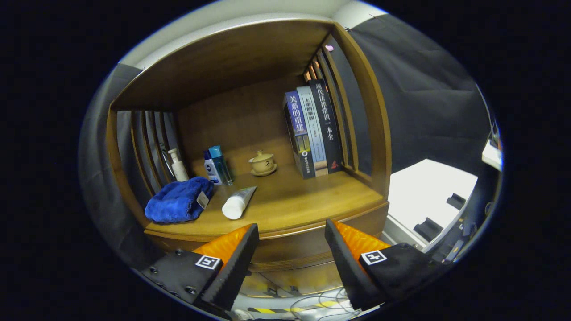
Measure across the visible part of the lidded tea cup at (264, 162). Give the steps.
Physical span ≈ 7.9 cm
Edges: (251, 165), (274, 161)
Span in pixels = sqrt((274 - 251)^2 + (165 - 161)^2) = 23 px
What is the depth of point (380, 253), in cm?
6.1
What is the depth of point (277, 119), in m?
0.523
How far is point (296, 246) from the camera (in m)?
0.201
